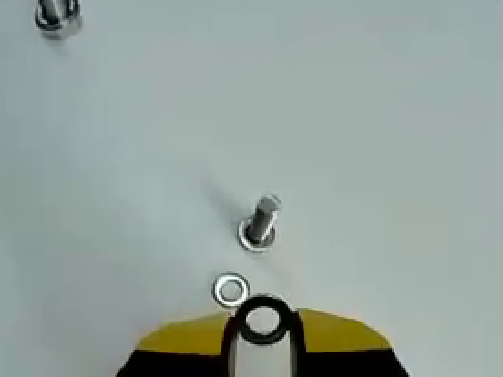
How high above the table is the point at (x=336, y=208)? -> 0.00 m
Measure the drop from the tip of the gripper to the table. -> 0.07 m
